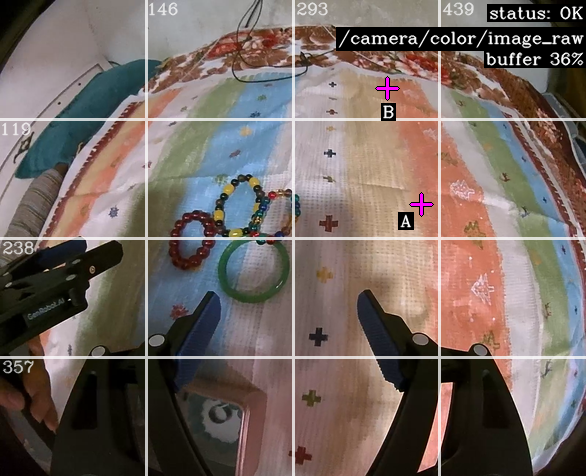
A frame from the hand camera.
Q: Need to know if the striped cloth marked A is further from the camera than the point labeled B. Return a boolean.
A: False
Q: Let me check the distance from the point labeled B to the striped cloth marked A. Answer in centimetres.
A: Straight line: 33.2 cm.
